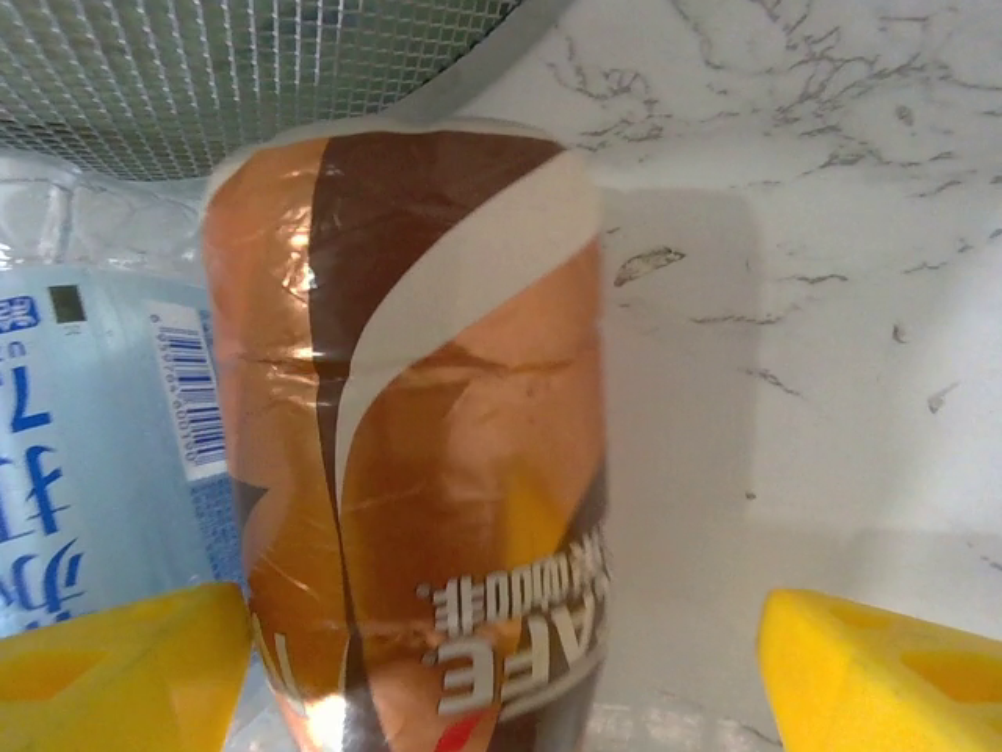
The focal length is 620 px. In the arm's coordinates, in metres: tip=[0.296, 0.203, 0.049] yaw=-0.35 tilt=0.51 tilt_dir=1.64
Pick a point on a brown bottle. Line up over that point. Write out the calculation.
Brown bottle: at (423, 439)
Spot straight below the gripper: (504, 619)
Error right in the image: about -0.005 m
Error up in the image: about 0.028 m
Image right, in the arm's axes = (cos(yaw), sin(yaw)) = (cos(-0.35), sin(-0.35)) = (0.939, -0.343)
Image up, in the arm's axes = (-sin(yaw), cos(yaw)) = (0.343, 0.939)
Move = error right * image right + error up * image up = -0.005 * (0.939, -0.343) + 0.028 * (0.343, 0.939) = (0.005, 0.028) m
Goal = tip + move = (0.296, 0.203) + (0.005, 0.028) = (0.301, 0.231) m
Length of the move = sqrt(0.005^2 + 0.028^2) = 0.028 m
Lined up already (within 0.02 m)? 0.028 >= 0.02, so no
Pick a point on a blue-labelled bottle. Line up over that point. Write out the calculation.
Blue-labelled bottle: at (79, 439)
Spot straight below the gripper: (504, 619)
Error right in the image: about -0.067 m
Error up in the image: about 0.027 m
Image right, in the arm's axes = (cos(yaw), sin(yaw)) = (cos(-0.35), sin(-0.35)) = (0.939, -0.343)
Image up, in the arm's axes = (-sin(yaw), cos(yaw)) = (0.343, 0.939)
Move = error right * image right + error up * image up = -0.067 * (0.939, -0.343) + 0.027 * (0.343, 0.939) = (-0.054, 0.048) m
Goal = tip + move = (0.296, 0.203) + (-0.054, 0.048) = (0.242, 0.251) m
Length of the move = sqrt((-0.054)^2 + 0.048^2) = 0.072 m
Lined up already (within 0.02 m)? 0.072 >= 0.02, so no
